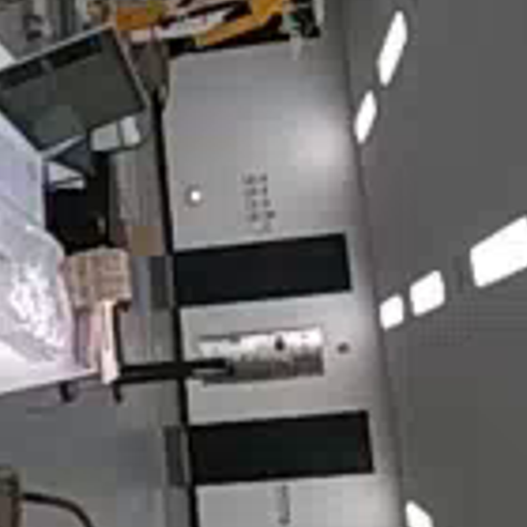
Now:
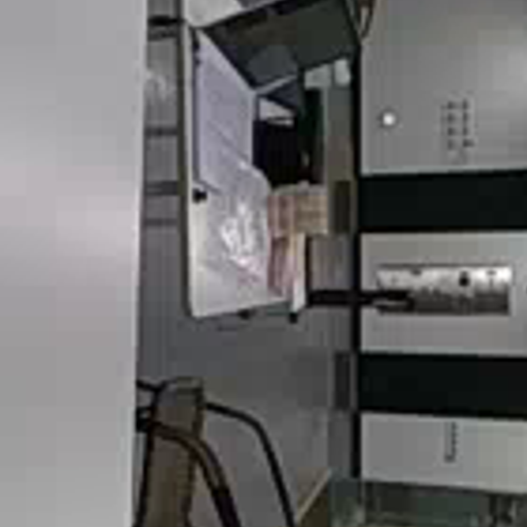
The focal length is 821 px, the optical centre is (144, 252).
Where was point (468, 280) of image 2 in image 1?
[283, 344]
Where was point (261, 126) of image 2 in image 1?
[51, 190]
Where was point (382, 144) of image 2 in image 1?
[191, 220]
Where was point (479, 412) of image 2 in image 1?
[307, 471]
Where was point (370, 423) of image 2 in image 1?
[206, 495]
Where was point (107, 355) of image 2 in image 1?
out of view
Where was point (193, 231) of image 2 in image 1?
out of view
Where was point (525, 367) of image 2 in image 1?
[343, 423]
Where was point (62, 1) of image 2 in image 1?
out of view
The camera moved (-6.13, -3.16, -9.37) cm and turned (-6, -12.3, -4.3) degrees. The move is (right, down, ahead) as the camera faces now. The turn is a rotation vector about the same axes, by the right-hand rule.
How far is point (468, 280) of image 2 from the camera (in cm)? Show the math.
In image 1: (283, 344)
Lens distortion: small
Corrected for the turn = (283, 344) rotated by (6, 12.3, 4.3) degrees = (468, 278)
Parallax in y = 278 - 280 = -2 px, too small to triangulate
Depth ~ 924.5 cm
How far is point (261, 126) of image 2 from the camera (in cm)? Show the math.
In image 1: (51, 190)
Lens distortion: small
Corrected for the turn = (51, 190) rotated by (6, 12.3, 4.3) degrees = (236, 102)
Parallax in x = 236 - 261 = -25 px
Pixels from centre = 236 - 144 = 92 px
Depth = (focal length * move right - pixels from centre * move ahead) / parallax = (821 * (-6.13) - 92 * (-9.37)) / (-25) = (-5032.73 - (-862.04)) / (-25) = -4170.69 / (-25) = 166.8 cm
